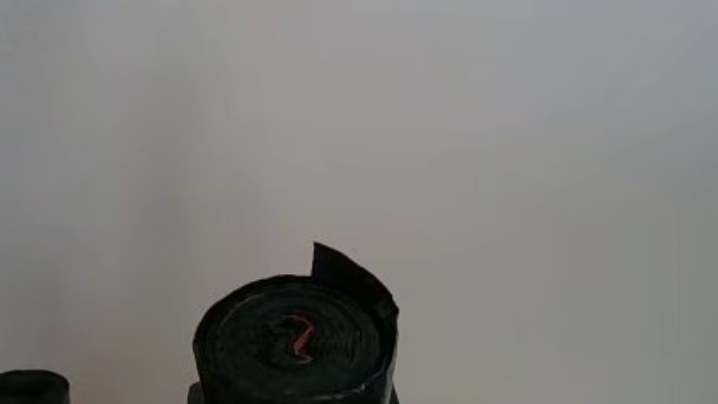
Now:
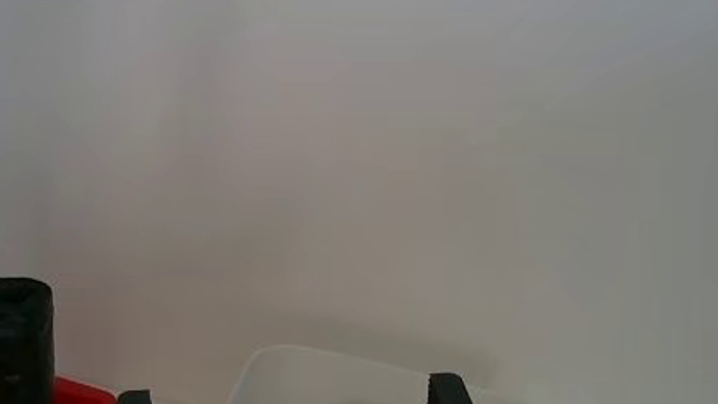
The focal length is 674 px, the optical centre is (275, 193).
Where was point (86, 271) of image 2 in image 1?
[94, 356]
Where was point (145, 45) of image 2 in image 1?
[159, 141]
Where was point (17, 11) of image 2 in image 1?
[38, 107]
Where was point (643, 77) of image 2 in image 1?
[630, 178]
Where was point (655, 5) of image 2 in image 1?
[638, 113]
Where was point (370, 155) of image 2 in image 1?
[373, 248]
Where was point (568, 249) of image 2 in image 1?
[564, 339]
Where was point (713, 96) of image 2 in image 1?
[696, 196]
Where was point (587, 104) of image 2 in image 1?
[578, 202]
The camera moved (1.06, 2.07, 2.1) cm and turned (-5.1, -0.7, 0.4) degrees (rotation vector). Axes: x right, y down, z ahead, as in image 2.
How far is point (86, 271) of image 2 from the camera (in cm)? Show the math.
Match in image 1: (94, 356)
Lens distortion: small
With the camera's turn undone = (94, 356) rotated by (5.1, 0.7, -0.4) degrees = (107, 294)
Parallax in y = 294 − 271 = 23 px
Pixels from centre = 294 − 193 = 101 px
Depth = (focal length × move down − pixels from centre × move ahead) / parallax = (674 × 2.07 − 101 × 2.1) / 23 = (1395.18 − 212.1) / 23 = 1183.08 / 23 = 51.4 cm
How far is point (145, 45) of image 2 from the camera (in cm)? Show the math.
Match in image 1: (159, 141)
Lens distortion: small
With the camera's turn undone = (159, 141) rotated by (5.1, 0.7, -0.4) degrees = (166, 81)
Parallax in y = 81 − 45 = 36 px
Pixels from centre = 81 − 193 = -112 px
Depth = (focal length × move down − pixels from centre × move ahead) / parallax = (674 × 2.07 − (-112) × 2.1) / 36 = (1395.18 − (-235.2)) / 36 = 1630.38 / 36 = 45.3 cm
